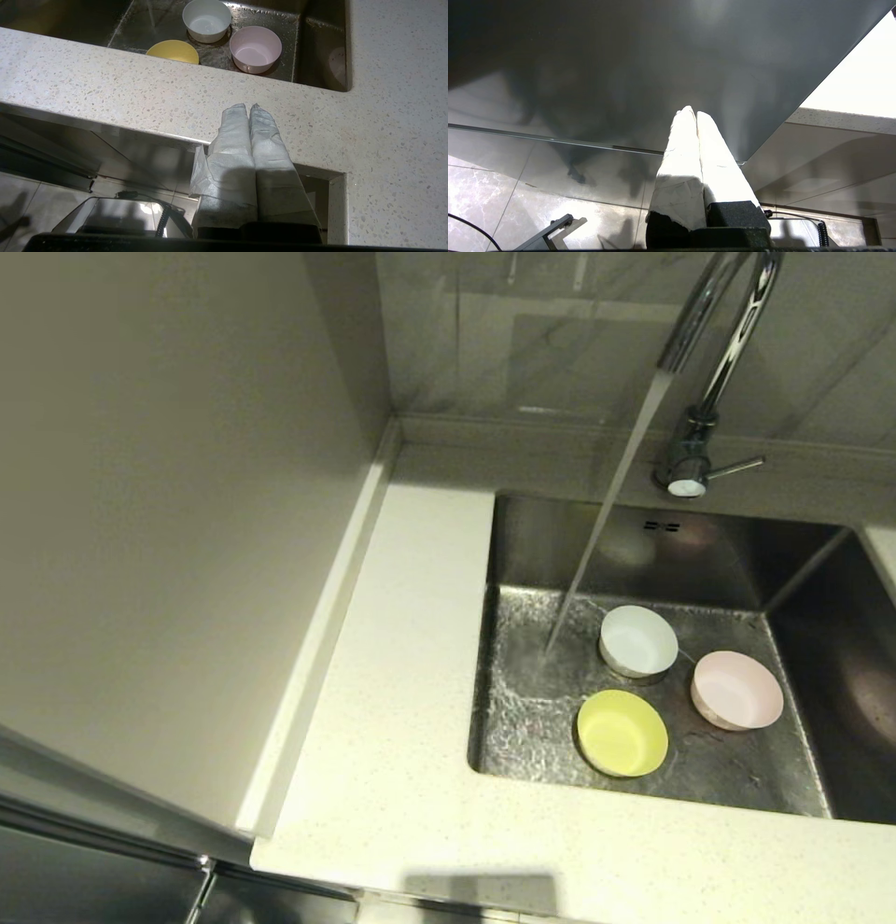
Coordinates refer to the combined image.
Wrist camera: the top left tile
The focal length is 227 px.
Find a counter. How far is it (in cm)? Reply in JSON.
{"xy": [139, 91], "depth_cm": 26.3}
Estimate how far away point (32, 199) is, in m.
0.989
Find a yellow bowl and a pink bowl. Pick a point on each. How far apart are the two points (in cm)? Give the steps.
Yellow bowl: pixel (172, 51), depth ≈ 52.4 cm
Pink bowl: pixel (255, 49), depth ≈ 56.6 cm
Offset in the image plane ≈ 19.8 cm
Depth offset = 56.6 - 52.4 = 4.2 cm
Distance = sqrt(offset in the image plane^2 + depth offset^2) = sqrt(19.8^2 + 4.2^2) = 20.2 cm
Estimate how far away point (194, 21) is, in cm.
60.9
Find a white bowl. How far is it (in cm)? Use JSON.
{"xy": [206, 20], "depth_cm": 61.3}
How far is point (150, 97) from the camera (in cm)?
26.0
